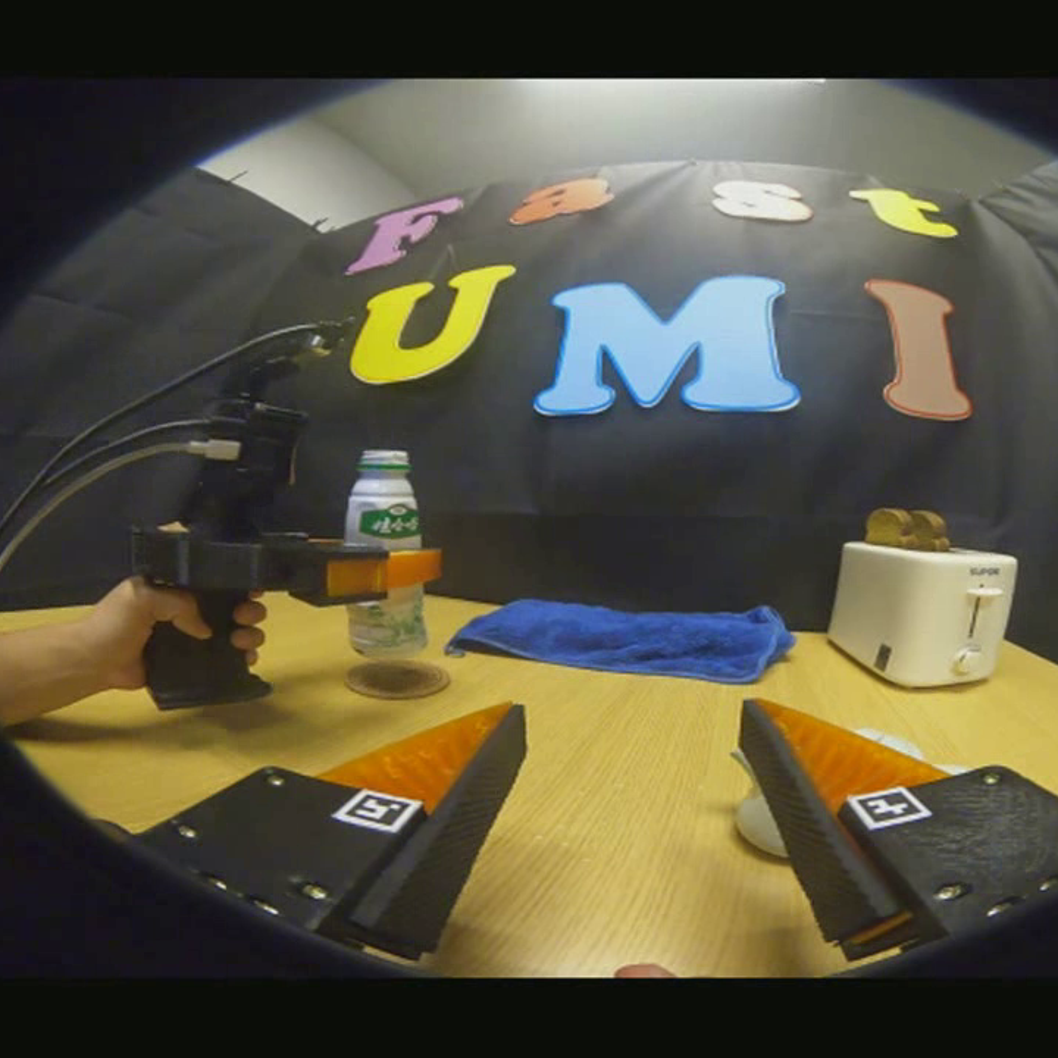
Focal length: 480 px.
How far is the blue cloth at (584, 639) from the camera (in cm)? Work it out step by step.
True span ≈ 34.0 cm
Opposite edges: (456, 635), (791, 646)
Apparent span = √((791 − 456)² + (646 − 635)²) = 335 px
Depth = focal length × true span ÷ apparent span = 480 × 34.0 ÷ 335 = 48.7 cm
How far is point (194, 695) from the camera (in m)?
0.195
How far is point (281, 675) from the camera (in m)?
0.356
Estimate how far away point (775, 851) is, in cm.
15.9
